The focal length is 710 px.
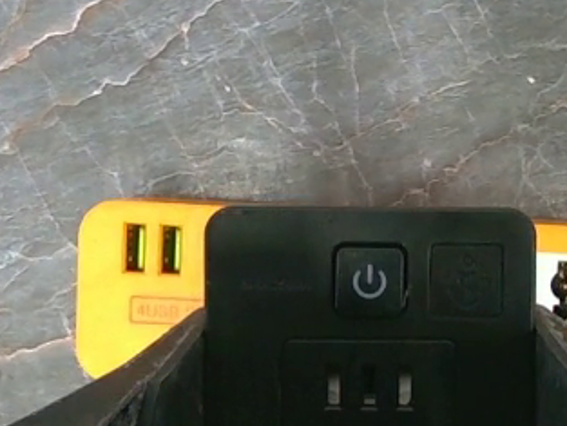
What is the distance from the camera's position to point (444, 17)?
20.8 cm

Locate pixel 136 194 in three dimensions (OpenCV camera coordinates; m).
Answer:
(-0.043, -0.005, 0.222)

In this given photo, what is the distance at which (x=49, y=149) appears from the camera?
8.86 inches

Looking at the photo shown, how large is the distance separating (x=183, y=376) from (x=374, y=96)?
0.118 metres

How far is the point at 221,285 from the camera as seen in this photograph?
128 millimetres

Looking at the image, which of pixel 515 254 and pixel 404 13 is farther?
pixel 404 13

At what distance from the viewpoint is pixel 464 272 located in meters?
0.122

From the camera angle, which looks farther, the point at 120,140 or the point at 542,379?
the point at 120,140

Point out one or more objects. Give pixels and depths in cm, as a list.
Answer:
- black square plug block (370,365): 12.3 cm
- orange power strip (138,265): 19.2 cm

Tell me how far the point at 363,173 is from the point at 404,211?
0.087m

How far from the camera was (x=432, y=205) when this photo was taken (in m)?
0.209

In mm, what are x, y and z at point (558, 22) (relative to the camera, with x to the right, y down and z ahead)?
(81, -57, 203)

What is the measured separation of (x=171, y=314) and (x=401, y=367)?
0.270 feet

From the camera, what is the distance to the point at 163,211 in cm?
19.2

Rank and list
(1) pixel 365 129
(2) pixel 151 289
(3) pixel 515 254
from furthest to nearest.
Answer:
1. (1) pixel 365 129
2. (2) pixel 151 289
3. (3) pixel 515 254

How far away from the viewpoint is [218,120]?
0.218m

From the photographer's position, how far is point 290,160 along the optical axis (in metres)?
0.215

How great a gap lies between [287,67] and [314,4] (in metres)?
0.020
